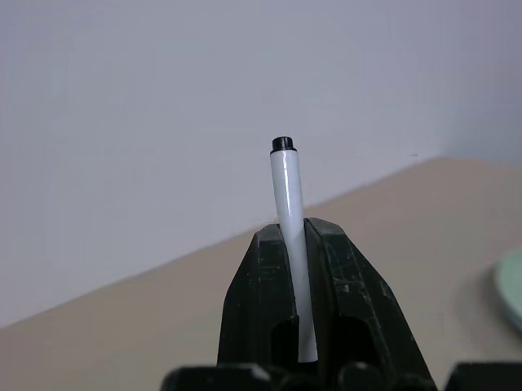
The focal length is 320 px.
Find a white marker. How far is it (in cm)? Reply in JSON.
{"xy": [285, 175], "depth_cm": 9.7}
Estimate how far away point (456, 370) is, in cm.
4.9
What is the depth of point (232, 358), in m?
0.058
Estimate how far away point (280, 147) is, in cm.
10.1
